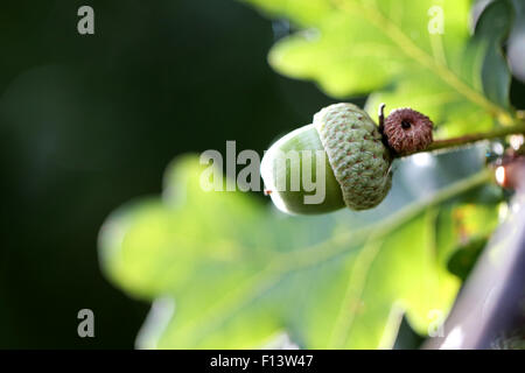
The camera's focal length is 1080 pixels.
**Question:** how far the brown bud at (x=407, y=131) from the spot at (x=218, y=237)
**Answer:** 6.6 cm

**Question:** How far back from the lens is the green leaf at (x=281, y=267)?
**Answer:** It's 23.1 cm away.

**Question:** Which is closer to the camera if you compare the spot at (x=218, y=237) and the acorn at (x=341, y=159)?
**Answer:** The acorn at (x=341, y=159) is closest.

